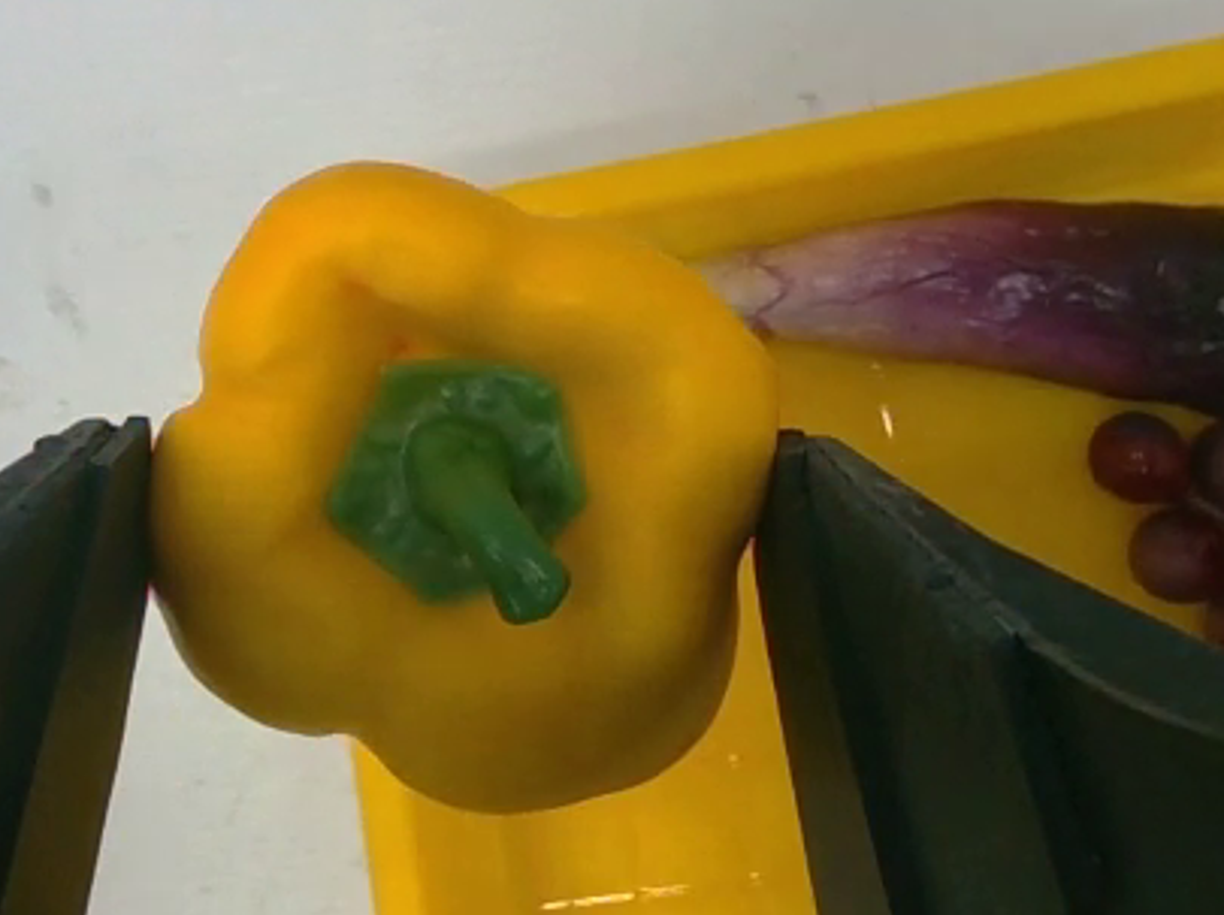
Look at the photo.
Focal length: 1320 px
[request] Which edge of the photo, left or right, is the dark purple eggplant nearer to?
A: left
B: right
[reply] B
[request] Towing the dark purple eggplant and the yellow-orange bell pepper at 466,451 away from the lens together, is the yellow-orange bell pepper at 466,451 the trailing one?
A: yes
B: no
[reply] A
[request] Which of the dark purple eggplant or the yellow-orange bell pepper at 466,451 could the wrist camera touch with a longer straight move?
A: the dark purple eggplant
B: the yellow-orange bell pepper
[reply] A
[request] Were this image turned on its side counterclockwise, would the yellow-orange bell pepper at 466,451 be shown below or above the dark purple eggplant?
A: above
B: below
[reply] B
